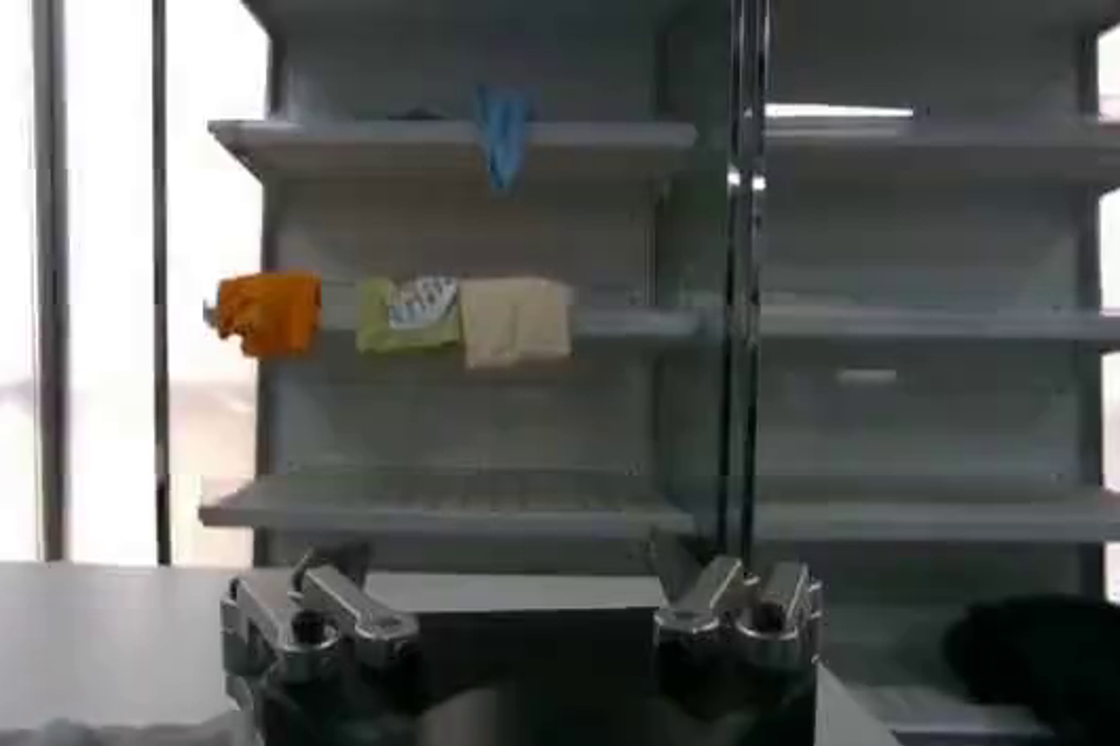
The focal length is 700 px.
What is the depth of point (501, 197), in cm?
162.1
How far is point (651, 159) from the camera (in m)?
1.34
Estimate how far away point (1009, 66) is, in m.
1.54
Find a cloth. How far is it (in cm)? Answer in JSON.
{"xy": [516, 309], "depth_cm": 124.6}
